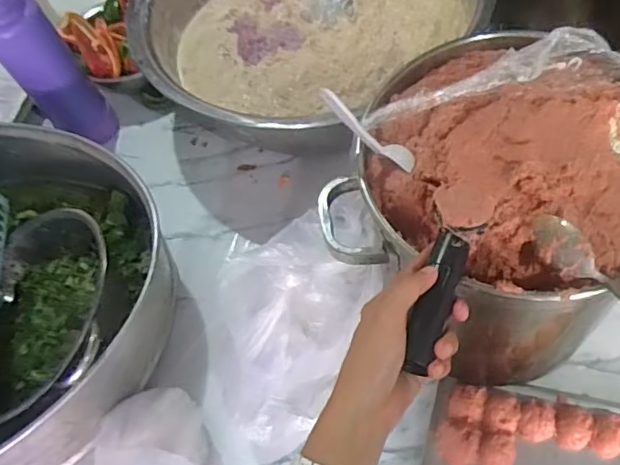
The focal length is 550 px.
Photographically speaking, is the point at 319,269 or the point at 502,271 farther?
the point at 319,269

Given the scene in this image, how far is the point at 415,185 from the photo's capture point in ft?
1.590

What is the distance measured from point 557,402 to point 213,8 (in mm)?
846

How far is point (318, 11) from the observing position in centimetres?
93.2

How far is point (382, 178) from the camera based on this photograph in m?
0.504

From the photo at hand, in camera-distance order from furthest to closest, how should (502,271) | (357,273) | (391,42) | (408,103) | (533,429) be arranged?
1. (391,42)
2. (357,273)
3. (533,429)
4. (408,103)
5. (502,271)

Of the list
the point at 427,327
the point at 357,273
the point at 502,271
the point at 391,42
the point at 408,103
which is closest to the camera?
the point at 427,327

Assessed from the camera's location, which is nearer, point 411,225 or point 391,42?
point 411,225

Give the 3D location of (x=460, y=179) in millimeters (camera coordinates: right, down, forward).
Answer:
(135, -46, 472)

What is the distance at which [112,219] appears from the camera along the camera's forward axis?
33.55 inches

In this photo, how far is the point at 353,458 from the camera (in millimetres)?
345

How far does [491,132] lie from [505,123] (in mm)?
17

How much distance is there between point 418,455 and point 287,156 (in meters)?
0.511

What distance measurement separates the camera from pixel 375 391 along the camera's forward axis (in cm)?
35.0

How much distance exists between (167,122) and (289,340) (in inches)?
20.01

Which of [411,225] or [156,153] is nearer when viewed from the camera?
[411,225]

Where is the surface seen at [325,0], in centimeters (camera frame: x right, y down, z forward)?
(3.2, -37.7, 91.7)

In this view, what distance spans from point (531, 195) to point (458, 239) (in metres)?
0.090

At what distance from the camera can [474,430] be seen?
2.055 feet

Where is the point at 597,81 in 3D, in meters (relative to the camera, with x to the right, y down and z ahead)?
(0.284, -0.148, 0.511)

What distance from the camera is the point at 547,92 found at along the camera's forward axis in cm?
50.7

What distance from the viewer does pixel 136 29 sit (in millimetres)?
879

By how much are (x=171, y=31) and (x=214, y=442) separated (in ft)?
2.120
